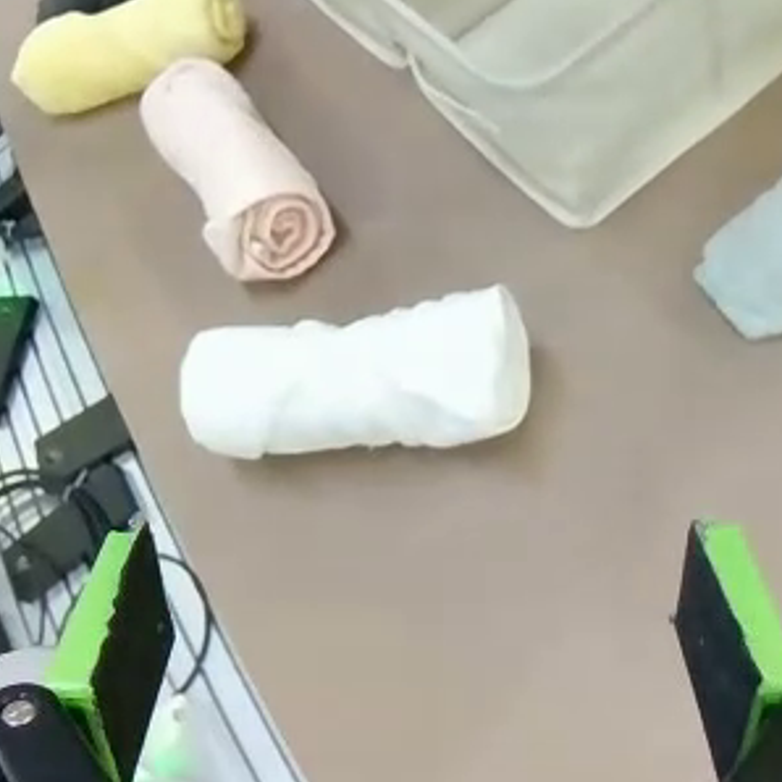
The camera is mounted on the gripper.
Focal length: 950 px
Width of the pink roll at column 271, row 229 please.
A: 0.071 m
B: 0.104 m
A: 0.071 m
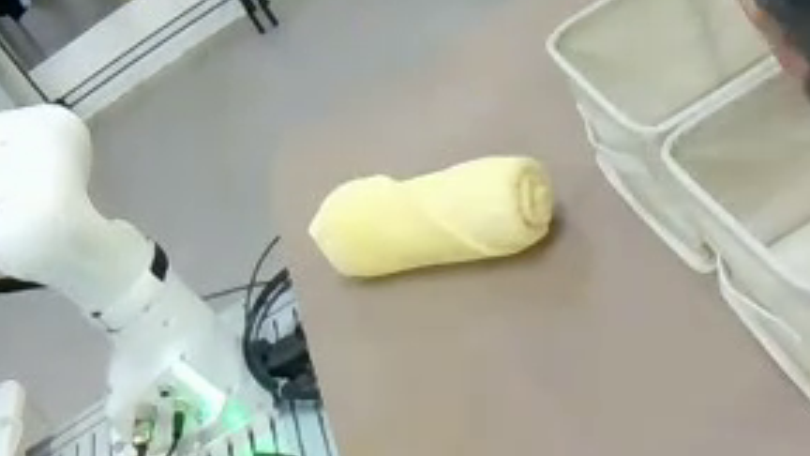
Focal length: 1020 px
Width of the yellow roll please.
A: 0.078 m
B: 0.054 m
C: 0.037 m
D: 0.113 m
A: 0.078 m
